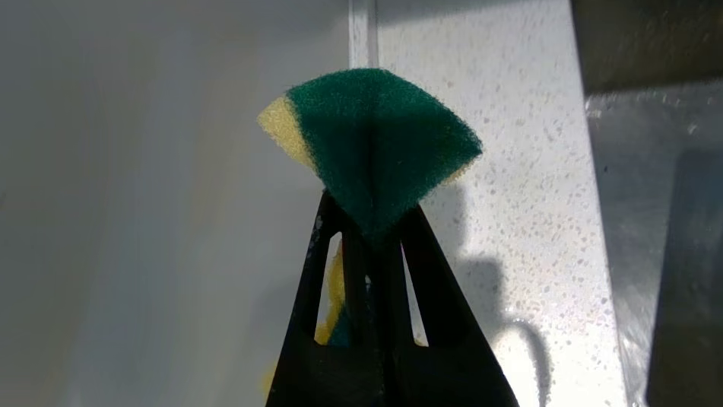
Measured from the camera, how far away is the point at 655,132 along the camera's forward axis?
1.953 feet

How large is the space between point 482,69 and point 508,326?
0.690 feet

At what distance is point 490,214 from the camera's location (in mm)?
392

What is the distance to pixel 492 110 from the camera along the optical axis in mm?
413

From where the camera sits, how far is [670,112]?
59.8 centimetres

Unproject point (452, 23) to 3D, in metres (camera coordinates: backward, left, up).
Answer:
(-0.438, -0.078, 0.156)

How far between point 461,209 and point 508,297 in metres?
0.076

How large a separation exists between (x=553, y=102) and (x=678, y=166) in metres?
0.272

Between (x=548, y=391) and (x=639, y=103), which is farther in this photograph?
(x=639, y=103)

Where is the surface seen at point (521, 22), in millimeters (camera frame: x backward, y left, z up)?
(-426, -132, 151)

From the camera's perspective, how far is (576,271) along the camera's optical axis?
1.204 feet

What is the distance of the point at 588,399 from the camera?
1.119ft

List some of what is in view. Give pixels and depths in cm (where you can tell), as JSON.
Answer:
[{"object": "pale speckled table", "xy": [519, 161], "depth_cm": 39.8}, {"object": "green-and-yellow sponge", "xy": [372, 139]}]

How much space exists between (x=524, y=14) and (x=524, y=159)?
0.128 metres

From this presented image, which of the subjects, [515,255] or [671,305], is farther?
[671,305]

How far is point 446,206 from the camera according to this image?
1.316 feet

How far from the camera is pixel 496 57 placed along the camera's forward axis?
1.390 feet
